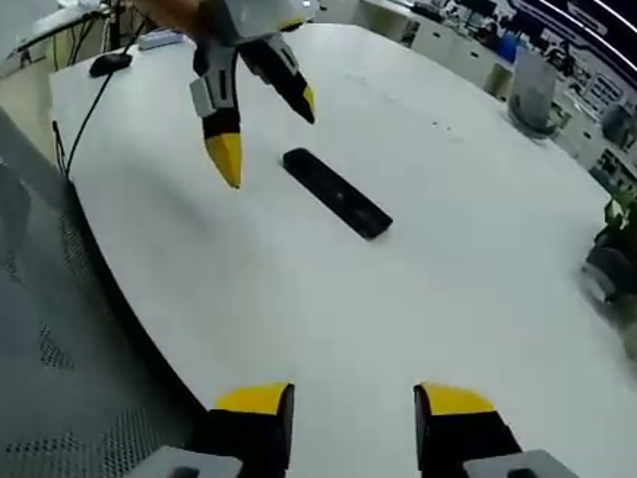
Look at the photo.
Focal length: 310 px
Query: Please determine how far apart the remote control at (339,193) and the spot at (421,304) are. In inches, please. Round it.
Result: Around 6 in
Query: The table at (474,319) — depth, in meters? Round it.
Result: Around 0.28 m
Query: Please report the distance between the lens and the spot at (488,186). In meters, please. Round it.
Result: Around 0.45 m
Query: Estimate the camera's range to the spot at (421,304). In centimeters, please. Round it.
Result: Around 28 cm
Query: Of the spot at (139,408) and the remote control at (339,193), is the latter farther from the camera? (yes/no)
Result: Yes
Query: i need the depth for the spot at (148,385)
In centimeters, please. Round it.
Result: Around 19 cm
